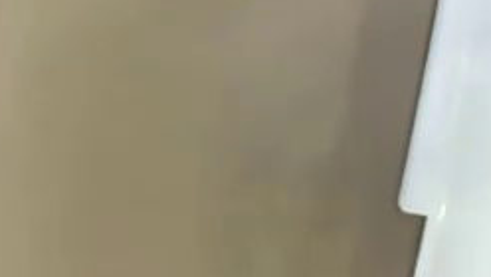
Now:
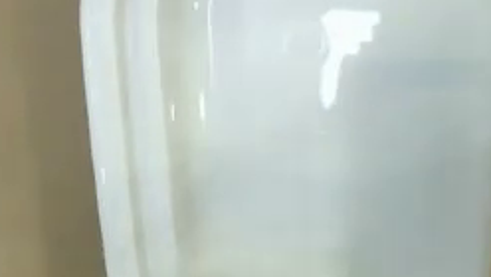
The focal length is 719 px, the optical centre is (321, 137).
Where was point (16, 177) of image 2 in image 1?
[354, 7]
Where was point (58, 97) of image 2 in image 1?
out of view
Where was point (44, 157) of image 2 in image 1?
out of view
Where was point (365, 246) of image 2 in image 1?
out of view
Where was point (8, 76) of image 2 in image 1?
out of view
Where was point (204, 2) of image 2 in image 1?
out of view
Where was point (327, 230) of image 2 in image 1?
out of view
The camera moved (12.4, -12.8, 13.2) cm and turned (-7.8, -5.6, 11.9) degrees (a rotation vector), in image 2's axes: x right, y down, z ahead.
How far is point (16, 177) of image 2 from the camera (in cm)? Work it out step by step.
Match in image 1: (354, 7)
Lens distortion: too large to triangulate
Estimated depth ≈ 20.4 cm
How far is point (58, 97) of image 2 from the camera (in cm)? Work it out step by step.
Match in image 1: out of view, so can't triangulate
Estimated depth ≈ 19.7 cm
